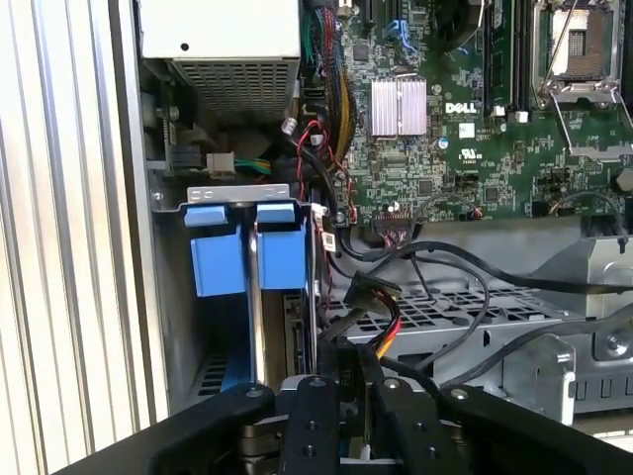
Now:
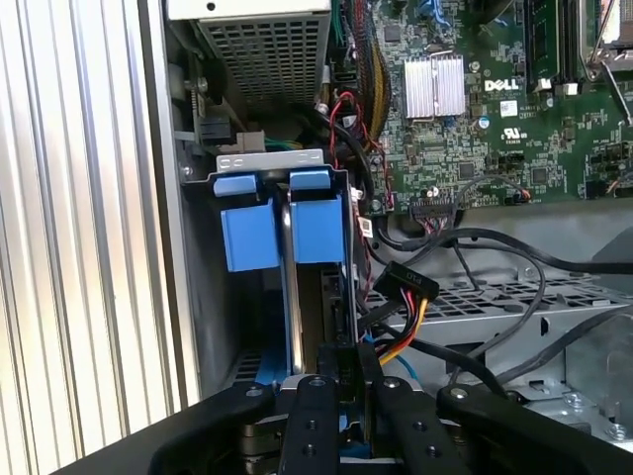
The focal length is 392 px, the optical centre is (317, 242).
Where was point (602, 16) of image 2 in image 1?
[553, 49]
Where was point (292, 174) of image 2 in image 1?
[259, 207]
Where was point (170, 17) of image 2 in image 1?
[144, 55]
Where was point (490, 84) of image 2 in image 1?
[450, 107]
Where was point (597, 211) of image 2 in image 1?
[542, 227]
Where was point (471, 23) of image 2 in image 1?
[435, 47]
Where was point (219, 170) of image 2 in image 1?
[189, 201]
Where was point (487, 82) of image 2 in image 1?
[447, 105]
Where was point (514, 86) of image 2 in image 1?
[472, 110]
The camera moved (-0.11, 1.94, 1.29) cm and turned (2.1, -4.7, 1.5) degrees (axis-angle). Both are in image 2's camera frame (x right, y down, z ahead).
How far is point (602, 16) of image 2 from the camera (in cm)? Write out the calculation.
In image 1: (553, 49)
Lens distortion: small
Without the rotation = (553, 49) rotated by (-2.1, 4.7, -1.5) degrees = (589, 50)
Disparity in y = 50 - 16 = 34 px
Pixels from centre = 50 - 242 = -192 px
Depth = (focal length · move down - pixels from centre · move ahead) / disparity = (392 · 1.94 - (-192) · 1.29) / 34 = (760.48 - (-247.68)) / 34 = 1008.16 / 34 = 29.7 cm
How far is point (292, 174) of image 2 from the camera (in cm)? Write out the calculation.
In image 1: (259, 207)
Lens distortion: small
Without the rotation = (259, 207) rotated by (-2.1, 4.7, -1.5) degrees = (291, 223)
Disparity in y = 223 - 174 = 49 px
Pixels from centre = 223 - 242 = -19 px
Depth = (focal length · move down - pixels from centre · move ahead) / disparity = (392 · 1.94 - (-19) · 1.29) / 49 = (760.48 - (-24.51)) / 49 = 784.99 / 49 = 16.0 cm
